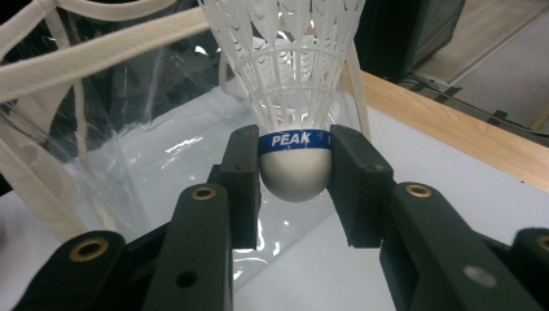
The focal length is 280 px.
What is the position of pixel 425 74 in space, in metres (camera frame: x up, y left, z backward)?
(0.474, -0.889, -1.644)

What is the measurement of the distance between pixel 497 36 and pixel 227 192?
2512mm

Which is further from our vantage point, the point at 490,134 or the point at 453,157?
the point at 490,134

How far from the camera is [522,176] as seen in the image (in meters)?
0.316

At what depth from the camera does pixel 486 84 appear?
1.542 m

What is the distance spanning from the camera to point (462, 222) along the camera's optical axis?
62mm

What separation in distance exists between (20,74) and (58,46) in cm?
17.2

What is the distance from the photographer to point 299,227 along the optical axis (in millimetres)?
279

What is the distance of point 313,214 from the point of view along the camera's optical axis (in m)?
0.288

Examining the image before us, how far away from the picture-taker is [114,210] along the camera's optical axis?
0.313 meters

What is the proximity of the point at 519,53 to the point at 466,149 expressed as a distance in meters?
1.973

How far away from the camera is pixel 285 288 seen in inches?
9.51

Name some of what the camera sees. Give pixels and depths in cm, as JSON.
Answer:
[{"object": "white shuttlecock", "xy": [294, 97], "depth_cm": 10.1}]

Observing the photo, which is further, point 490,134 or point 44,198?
point 490,134

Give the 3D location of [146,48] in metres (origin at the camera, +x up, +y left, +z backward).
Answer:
(0.045, 0.054, -0.119)

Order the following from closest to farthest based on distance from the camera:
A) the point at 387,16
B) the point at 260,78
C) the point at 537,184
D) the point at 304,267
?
the point at 260,78 < the point at 304,267 < the point at 537,184 < the point at 387,16

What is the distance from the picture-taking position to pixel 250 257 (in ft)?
0.859
